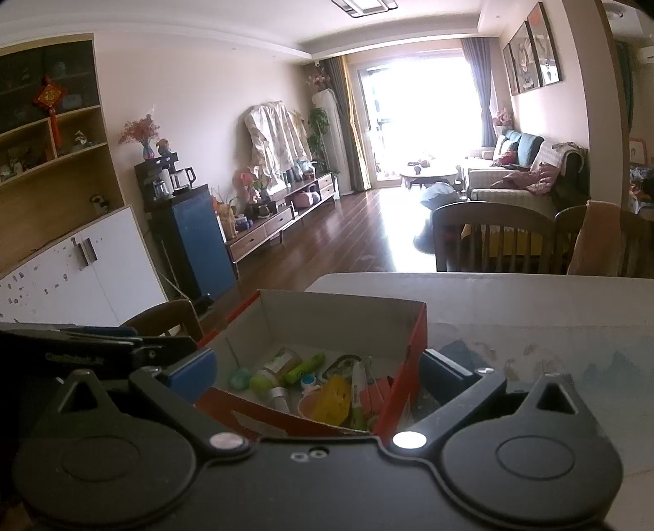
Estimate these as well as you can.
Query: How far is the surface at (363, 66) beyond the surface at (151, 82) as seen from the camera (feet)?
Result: 7.3 ft
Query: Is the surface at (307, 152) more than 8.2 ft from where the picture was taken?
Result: yes
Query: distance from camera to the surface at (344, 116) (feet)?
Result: 14.9 ft
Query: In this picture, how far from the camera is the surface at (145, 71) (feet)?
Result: 6.4 ft
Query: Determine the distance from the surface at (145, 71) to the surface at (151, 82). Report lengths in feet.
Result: 0.4 ft
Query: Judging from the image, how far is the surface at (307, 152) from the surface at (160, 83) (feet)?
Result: 8.0 ft
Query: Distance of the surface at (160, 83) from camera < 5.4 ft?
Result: no
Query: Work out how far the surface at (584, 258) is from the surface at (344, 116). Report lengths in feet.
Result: 14.6 ft
